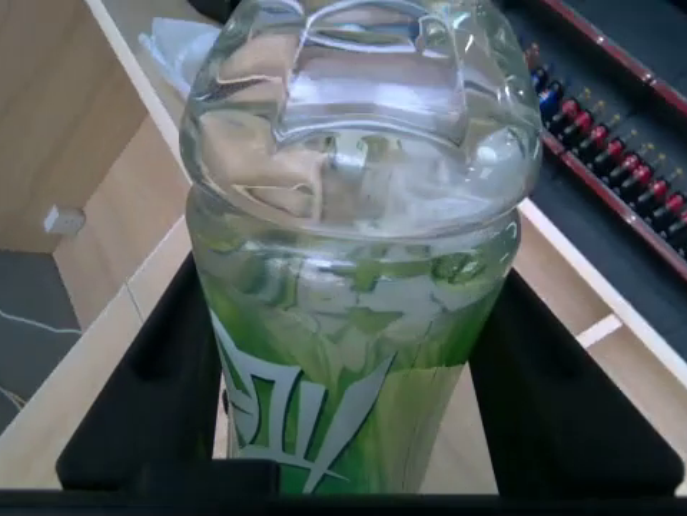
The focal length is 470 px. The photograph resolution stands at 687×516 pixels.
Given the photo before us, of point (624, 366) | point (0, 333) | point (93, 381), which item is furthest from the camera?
point (0, 333)

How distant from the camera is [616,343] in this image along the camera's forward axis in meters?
0.675

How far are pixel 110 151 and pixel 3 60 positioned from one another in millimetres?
354

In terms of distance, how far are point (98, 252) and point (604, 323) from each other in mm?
1318

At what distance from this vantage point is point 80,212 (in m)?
1.402

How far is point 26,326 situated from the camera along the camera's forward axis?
1.273 meters

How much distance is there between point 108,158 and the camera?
4.353 feet

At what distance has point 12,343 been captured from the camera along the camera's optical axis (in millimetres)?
1213

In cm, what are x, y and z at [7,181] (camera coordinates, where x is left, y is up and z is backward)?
(91.6, 21.0, -120.2)

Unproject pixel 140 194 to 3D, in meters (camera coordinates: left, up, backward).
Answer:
(0.569, 0.180, -1.270)

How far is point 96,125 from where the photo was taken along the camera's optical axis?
1.220 m

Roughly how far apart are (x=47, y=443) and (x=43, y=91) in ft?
3.104

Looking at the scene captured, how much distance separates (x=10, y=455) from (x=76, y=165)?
0.982 m

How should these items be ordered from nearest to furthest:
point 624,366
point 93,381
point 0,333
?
point 93,381
point 624,366
point 0,333

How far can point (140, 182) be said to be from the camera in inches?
50.11

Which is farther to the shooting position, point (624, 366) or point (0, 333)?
point (0, 333)

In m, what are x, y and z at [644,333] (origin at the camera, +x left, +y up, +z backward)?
(-0.380, -0.095, -0.620)

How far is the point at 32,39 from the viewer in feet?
3.230

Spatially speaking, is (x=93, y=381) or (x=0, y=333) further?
(x=0, y=333)

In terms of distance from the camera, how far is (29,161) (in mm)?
1192

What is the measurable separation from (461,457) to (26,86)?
121.7 centimetres

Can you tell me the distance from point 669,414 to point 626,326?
0.413ft
